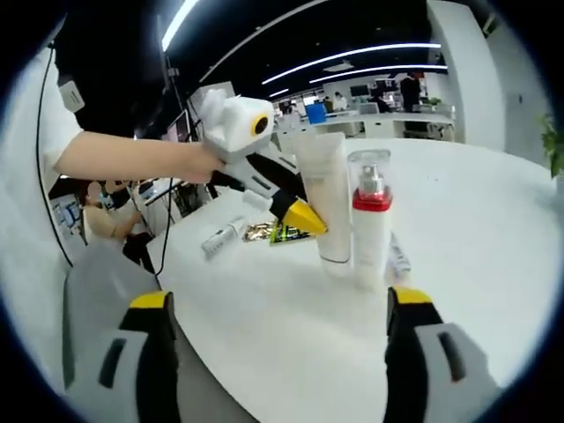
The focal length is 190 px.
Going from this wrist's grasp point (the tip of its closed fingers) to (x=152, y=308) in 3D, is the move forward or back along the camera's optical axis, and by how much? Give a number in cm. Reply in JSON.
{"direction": "back", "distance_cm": 5.6}

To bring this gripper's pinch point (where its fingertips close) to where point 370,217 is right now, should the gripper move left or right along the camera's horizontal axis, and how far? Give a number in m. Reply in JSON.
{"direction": "right", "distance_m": 0.070}

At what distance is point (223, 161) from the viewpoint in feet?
0.670

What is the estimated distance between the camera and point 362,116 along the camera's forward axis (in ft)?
7.925

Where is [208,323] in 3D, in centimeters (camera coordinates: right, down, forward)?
(-10.4, 16.3, 21.5)

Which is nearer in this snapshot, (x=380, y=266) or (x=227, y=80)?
(x=380, y=266)

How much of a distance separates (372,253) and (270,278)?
162 mm

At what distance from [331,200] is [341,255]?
0.244ft

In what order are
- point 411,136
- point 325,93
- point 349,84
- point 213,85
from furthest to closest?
1. point 325,93
2. point 349,84
3. point 213,85
4. point 411,136

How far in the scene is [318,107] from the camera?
2.589 meters

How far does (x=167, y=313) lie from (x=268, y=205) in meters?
0.144

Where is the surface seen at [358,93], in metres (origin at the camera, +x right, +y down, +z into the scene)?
(2.320, -3.492, 4.377)

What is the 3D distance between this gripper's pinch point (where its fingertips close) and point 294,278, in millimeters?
140

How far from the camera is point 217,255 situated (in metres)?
0.362

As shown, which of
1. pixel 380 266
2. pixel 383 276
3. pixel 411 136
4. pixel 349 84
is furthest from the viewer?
pixel 349 84

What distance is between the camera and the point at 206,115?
0.540 ft

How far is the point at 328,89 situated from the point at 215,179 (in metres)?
6.291

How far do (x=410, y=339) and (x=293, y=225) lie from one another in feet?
0.531

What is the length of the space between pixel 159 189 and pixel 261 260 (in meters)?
0.543

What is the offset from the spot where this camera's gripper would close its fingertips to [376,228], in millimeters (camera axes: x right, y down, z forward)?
(78, -38, 27)

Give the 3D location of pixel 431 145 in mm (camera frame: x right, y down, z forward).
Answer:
(698, -300, 605)

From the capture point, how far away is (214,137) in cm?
18.0

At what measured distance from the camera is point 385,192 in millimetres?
146

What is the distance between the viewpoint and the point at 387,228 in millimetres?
155

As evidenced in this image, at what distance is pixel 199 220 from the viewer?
1.792 feet

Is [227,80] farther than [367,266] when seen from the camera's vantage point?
Yes

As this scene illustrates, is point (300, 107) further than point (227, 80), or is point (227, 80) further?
point (300, 107)
